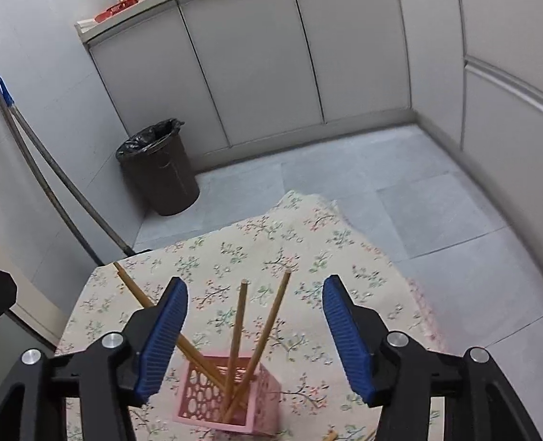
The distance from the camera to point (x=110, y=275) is 20.4 inches.
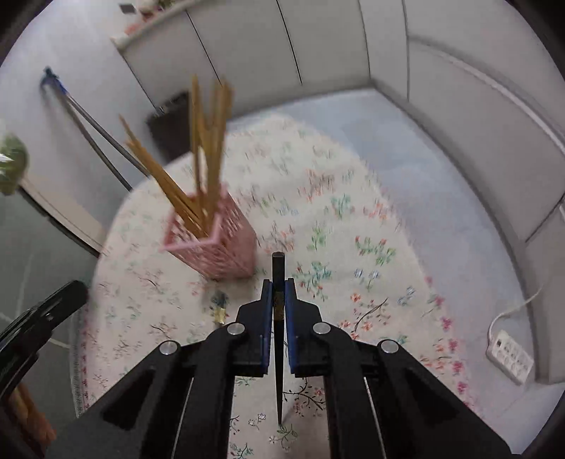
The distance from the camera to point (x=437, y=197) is 21.2 inches.
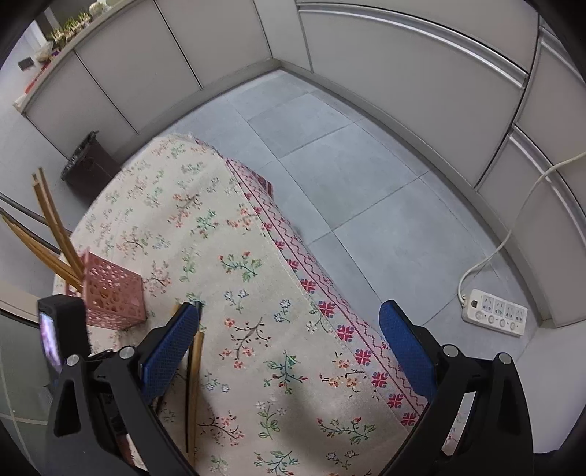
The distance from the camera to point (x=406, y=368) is 2.9 inches.
